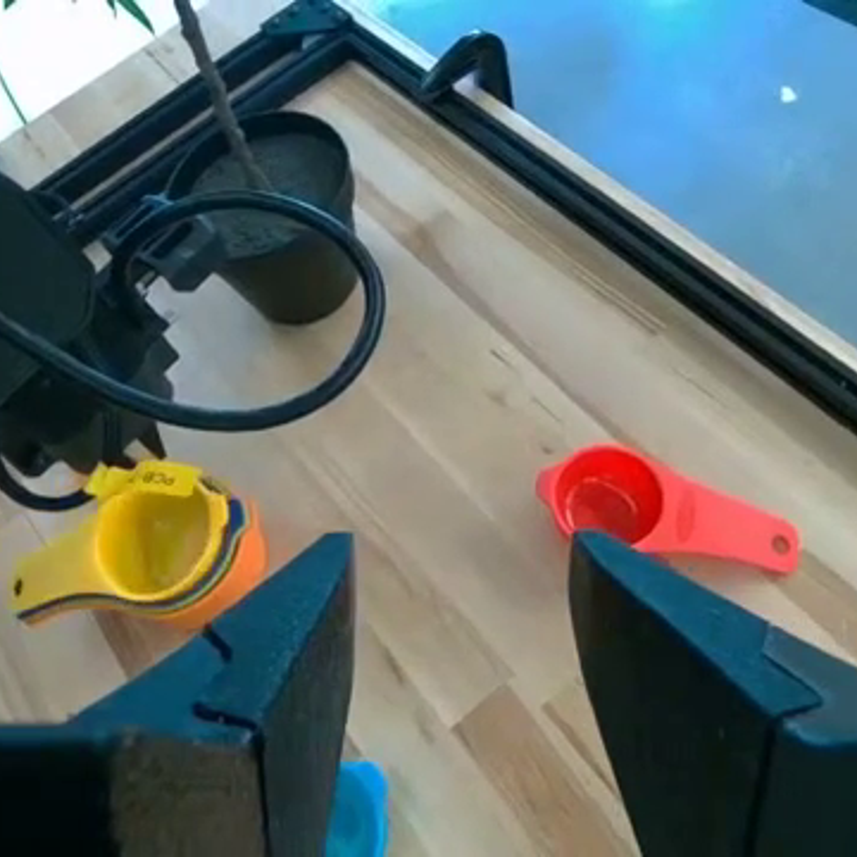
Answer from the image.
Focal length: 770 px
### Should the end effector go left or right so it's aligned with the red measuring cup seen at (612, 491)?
To line up with the red measuring cup seen at (612, 491), the gripper must shift right.

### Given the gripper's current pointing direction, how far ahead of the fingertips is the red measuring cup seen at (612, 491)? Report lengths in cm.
To be level with the red measuring cup seen at (612, 491), the gripper must still advance 29.3 centimetres.

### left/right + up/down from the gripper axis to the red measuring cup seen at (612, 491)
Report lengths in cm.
The sideways and vertical offset from the gripper's axis to the red measuring cup seen at (612, 491) is 10.8 centimetres to the right and 12.6 centimetres down.

